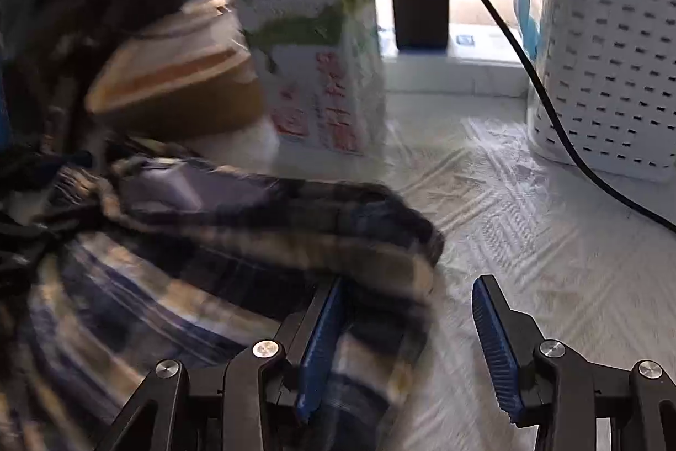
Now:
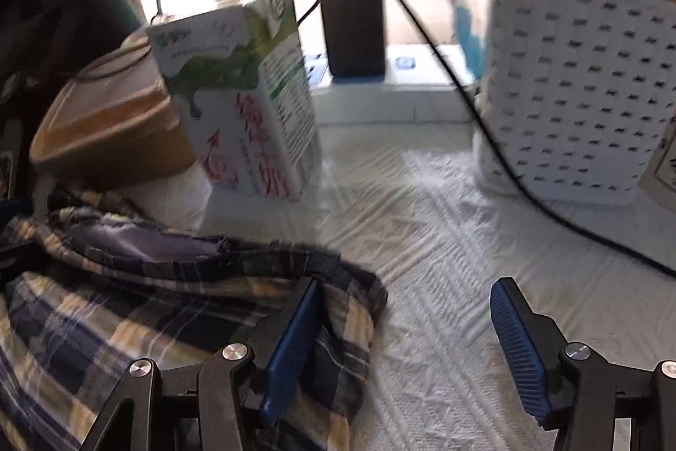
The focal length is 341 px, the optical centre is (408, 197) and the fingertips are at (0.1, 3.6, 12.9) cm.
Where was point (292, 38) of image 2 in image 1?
[370, 7]
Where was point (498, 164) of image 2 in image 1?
[553, 132]
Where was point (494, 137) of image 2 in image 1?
[550, 107]
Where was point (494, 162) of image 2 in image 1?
[549, 130]
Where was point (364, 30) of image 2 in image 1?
[431, 7]
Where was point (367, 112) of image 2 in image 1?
[430, 82]
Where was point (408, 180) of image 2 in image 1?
[468, 143]
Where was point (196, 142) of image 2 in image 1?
[268, 95]
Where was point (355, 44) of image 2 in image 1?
[421, 19]
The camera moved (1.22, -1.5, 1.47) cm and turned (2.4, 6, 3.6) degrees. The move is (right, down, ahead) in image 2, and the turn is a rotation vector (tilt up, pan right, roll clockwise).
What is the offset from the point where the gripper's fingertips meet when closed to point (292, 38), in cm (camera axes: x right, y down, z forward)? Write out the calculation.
Match in image 1: (370, 7)
Lens distortion: too large to triangulate
Depth ≈ 13.7 cm
Right of the camera ≈ -5.3 cm
Down from the camera ≈ -7.3 cm
Offset = (right, down, depth) − fingertips = (-5.3, -7.3, 13.7) − (0.1, 3.6, 12.9) = (-5.4, -10.9, 0.8) cm
Between the fingers? no
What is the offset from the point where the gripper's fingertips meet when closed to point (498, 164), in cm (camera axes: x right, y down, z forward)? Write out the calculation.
Match in image 1: (553, 132)
Lens distortion: too large to triangulate
Depth ≈ 15.0 cm
Right of the camera = (x − centre x) × depth / focal length = (498 − 408) × 15.0 / 341 = 4.0 cm
Down from the camera = (y − centre y) × depth / focal length = (164 − 197) × 15.0 / 341 = -1.5 cm
Offset = (right, down, depth) − fingertips = (4.0, -1.5, 15.0) − (0.1, 3.6, 12.9) = (3.9, -5.1, 2.1) cm
Between the fingers? no
